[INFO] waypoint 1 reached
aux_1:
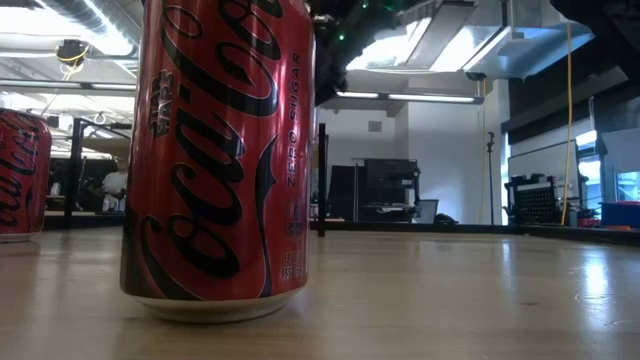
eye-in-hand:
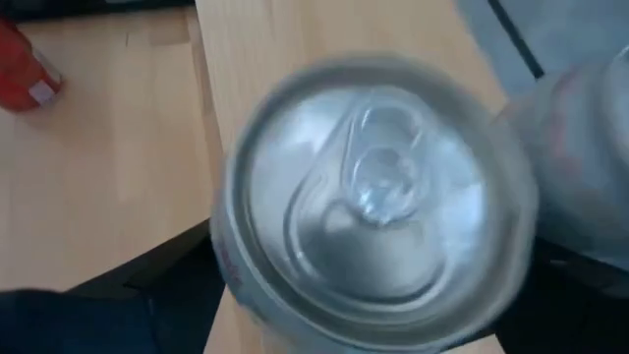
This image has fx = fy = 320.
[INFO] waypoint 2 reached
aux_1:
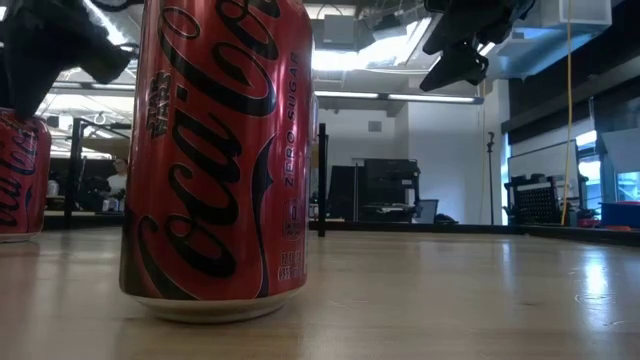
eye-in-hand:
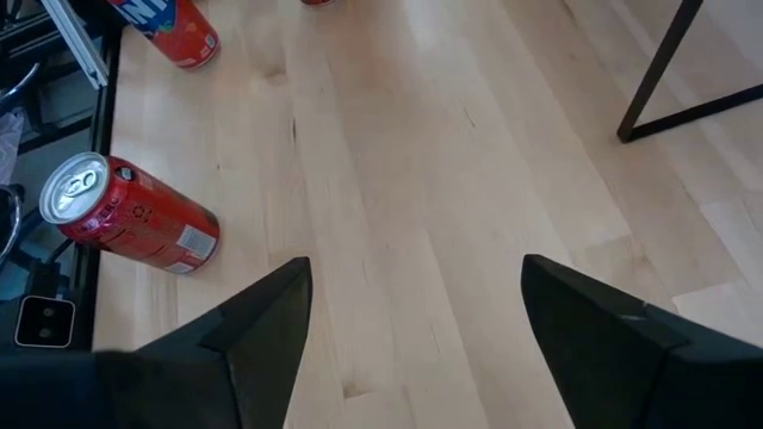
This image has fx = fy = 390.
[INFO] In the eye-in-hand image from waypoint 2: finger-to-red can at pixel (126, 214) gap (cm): 24
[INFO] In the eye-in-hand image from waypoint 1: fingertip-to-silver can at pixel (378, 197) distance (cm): 4
